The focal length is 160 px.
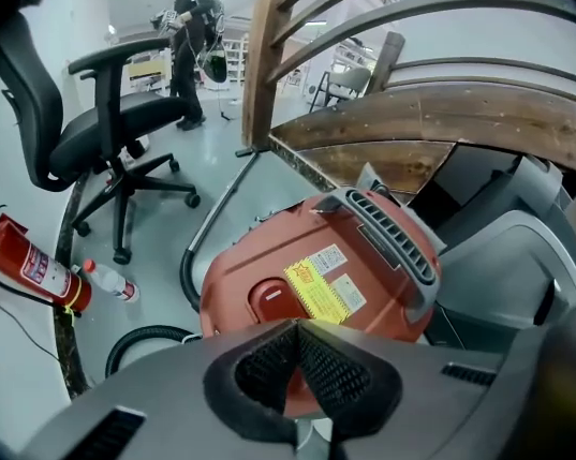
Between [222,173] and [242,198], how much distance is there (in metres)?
0.26

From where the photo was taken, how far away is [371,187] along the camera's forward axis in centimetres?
31.9

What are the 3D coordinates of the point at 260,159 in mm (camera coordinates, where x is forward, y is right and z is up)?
(1073, -193, 487)

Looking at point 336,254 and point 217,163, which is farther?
point 217,163

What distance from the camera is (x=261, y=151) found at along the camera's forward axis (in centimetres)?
112.6

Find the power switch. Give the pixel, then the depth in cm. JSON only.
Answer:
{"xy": [269, 298], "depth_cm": 12.0}

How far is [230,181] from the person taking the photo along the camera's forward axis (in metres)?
0.87

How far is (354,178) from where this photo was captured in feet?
2.44

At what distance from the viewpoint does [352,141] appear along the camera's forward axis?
66.7 centimetres

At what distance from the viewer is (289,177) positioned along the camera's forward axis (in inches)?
39.02

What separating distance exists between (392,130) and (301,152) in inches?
21.57

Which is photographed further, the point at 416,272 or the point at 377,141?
the point at 377,141

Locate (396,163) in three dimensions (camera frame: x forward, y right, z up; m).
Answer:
(0.553, 0.428, 0.273)

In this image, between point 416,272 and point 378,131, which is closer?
point 416,272

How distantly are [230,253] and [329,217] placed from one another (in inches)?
4.11

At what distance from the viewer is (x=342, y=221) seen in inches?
6.22

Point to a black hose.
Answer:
[139,331]

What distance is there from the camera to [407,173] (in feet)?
1.75

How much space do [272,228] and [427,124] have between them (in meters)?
0.66
